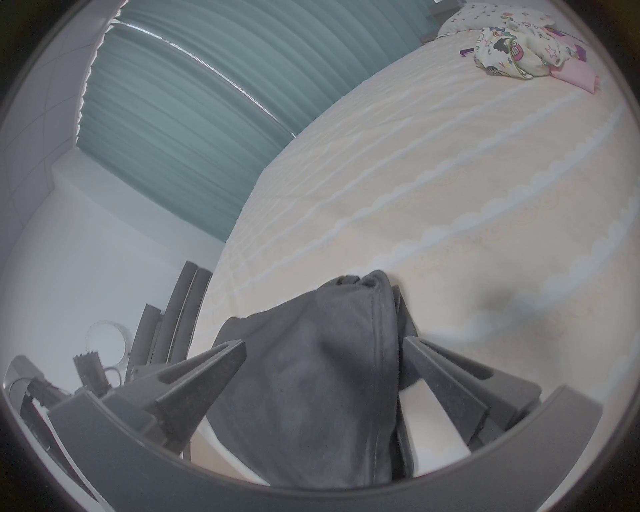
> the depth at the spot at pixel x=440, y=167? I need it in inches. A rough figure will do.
Somewhere near 6 in.
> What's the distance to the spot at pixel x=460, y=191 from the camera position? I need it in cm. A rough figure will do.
Roughly 12 cm from the viewpoint.
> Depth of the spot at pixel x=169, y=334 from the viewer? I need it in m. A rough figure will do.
1.23 m from the camera.
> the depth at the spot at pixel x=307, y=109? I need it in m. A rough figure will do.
Roughly 1.11 m from the viewpoint.
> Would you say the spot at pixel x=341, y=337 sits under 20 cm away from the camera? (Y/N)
Y
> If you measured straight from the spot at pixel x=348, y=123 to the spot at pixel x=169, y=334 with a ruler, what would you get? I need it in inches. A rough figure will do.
Just about 81 in.
